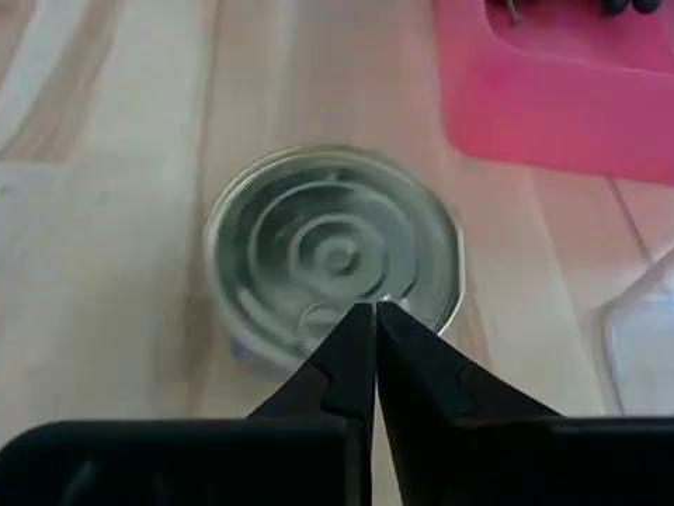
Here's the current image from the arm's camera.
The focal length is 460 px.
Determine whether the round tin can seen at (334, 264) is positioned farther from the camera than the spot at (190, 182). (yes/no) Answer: no
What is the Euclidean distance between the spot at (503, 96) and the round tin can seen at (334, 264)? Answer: 117mm
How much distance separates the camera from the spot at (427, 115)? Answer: 248mm
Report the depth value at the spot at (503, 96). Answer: 201mm
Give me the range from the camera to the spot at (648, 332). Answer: 198mm
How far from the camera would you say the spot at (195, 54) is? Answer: 249mm
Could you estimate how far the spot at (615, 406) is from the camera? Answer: 179mm
